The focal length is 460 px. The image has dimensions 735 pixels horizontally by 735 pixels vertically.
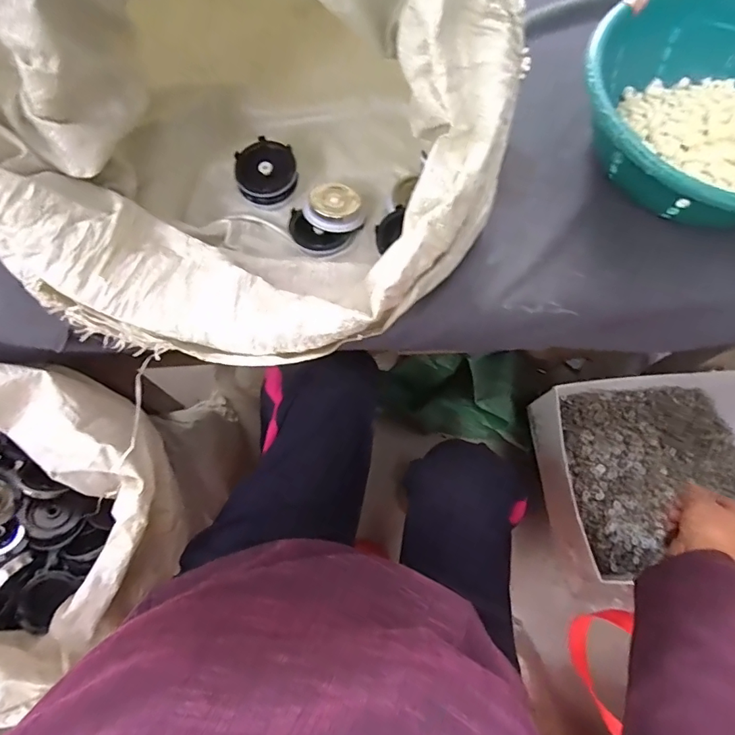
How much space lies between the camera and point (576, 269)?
0.431 meters

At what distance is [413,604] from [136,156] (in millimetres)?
477

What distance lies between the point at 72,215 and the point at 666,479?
776 millimetres

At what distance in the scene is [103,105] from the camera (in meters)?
0.338

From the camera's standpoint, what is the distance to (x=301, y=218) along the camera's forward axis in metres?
0.425

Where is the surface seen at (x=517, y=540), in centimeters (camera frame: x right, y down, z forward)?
(26.8, 30.8, 81.7)

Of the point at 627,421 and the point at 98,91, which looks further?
the point at 627,421

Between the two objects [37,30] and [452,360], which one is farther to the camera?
[452,360]

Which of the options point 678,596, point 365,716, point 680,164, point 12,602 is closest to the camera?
point 365,716

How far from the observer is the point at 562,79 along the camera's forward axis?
19.92 inches

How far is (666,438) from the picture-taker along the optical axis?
0.698 meters

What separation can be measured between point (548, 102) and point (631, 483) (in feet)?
1.687

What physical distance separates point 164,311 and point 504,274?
29.6cm

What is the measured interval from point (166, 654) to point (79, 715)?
0.136 ft

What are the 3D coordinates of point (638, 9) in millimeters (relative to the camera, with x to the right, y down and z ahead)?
(260, -344, 440)

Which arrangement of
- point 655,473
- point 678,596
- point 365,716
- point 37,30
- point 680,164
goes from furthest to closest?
1. point 655,473
2. point 680,164
3. point 678,596
4. point 37,30
5. point 365,716

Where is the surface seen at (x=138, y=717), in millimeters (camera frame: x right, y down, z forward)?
(-101, 155, 203)

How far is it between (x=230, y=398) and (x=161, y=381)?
130mm

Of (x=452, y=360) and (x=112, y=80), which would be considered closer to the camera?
(x=112, y=80)

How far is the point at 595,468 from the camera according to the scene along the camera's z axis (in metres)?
0.671

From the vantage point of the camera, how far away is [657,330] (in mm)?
470

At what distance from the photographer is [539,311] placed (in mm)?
420

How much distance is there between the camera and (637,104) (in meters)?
0.486
